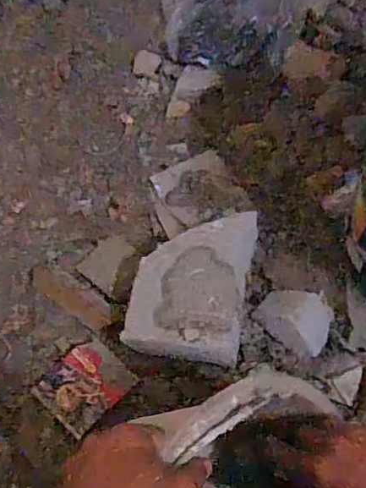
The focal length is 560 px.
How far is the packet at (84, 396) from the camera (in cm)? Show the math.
Opposite edges: (52, 415), (114, 355)
Actual size ~ 11.0 cm
Size in the image = sqrt((114 - 52)**2 + (415 - 355)**2) = 86 px
Depth = focal length * actual size / size in the image = 560 * 11.0 / 86 = 71.6 cm
